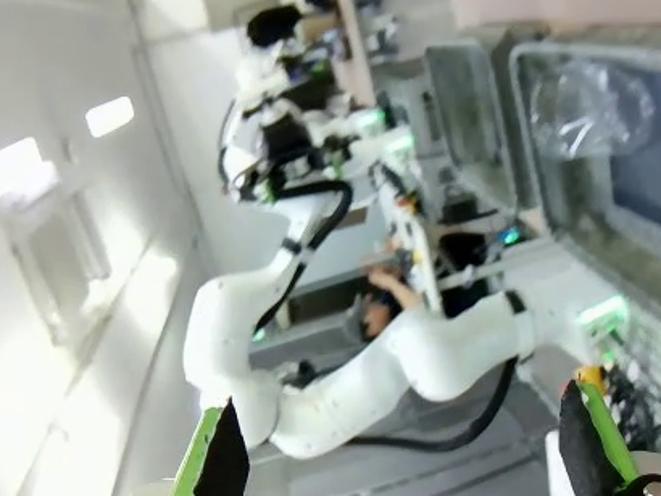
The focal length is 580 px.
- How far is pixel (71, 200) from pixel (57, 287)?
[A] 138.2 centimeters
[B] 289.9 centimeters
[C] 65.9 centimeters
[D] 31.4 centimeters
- [C]
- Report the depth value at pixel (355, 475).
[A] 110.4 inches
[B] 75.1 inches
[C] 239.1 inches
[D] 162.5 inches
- [D]
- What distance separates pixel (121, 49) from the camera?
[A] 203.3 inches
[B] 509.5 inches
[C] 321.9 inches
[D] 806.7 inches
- [A]
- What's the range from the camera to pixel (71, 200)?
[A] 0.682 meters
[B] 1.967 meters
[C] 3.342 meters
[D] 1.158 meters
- [C]
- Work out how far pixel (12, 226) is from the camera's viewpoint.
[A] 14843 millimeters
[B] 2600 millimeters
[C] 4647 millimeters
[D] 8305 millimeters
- [B]
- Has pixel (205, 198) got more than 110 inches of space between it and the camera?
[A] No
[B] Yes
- [B]
